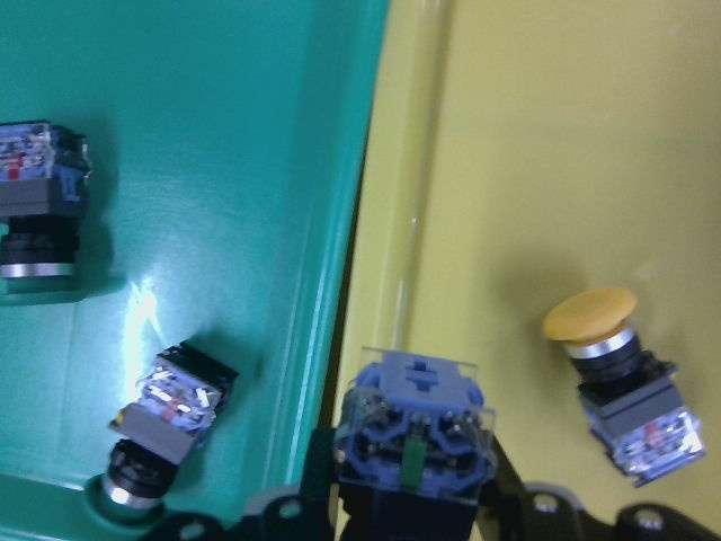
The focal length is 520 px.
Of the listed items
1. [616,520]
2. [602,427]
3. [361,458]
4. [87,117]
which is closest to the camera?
[616,520]

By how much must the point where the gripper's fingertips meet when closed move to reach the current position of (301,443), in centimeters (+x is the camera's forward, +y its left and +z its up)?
(6.3, 3.8, -1.6)

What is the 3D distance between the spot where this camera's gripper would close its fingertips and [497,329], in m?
0.100

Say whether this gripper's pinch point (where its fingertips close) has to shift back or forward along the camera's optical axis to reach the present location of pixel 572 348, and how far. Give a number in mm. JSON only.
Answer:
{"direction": "forward", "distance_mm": 54}

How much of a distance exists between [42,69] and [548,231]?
24.4cm

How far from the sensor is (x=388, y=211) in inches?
8.37

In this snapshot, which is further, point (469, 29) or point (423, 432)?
point (469, 29)

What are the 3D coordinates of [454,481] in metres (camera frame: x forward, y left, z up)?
(0.125, -0.022, -0.051)

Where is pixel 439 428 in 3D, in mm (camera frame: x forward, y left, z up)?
(131, -19, -40)

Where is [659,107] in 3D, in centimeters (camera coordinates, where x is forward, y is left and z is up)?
(23.0, -13.1, 7.2)

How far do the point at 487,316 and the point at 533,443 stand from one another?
0.212ft

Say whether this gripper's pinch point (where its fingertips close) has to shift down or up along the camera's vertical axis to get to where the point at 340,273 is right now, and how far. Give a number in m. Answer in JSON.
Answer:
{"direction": "up", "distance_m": 0.056}

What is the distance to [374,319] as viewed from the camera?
21.7 cm

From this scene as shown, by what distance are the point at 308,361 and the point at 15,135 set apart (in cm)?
15.4

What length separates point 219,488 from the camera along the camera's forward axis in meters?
0.255

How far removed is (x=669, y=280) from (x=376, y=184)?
0.141 meters

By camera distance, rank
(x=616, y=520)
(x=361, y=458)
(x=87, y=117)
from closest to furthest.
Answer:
(x=616, y=520)
(x=361, y=458)
(x=87, y=117)

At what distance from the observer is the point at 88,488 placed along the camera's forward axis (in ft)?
0.750

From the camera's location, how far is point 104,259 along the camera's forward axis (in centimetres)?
24.8

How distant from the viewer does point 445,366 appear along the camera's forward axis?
0.518ft

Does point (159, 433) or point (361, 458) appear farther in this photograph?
point (159, 433)

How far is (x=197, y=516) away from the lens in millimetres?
106

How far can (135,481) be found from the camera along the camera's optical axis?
8.80 inches

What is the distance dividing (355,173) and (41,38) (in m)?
0.163

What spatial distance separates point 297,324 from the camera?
9.55 inches

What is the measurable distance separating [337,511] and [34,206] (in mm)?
178

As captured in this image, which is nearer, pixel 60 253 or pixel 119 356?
pixel 60 253
